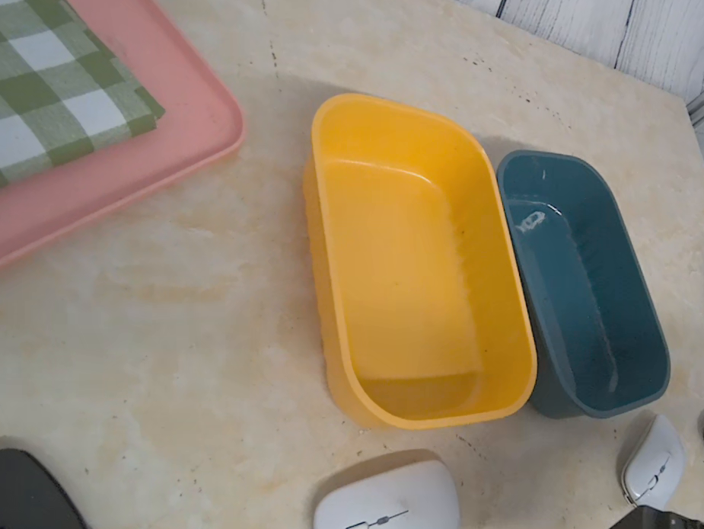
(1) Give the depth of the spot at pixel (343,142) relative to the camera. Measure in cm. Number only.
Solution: 43.9
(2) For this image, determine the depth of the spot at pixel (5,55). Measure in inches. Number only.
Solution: 14.3
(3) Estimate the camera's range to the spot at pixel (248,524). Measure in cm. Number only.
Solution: 32.3
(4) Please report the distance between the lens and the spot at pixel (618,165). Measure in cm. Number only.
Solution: 64.9
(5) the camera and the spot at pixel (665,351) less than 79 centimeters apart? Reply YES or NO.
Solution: YES
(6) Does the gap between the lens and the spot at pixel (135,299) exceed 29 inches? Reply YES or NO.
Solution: NO
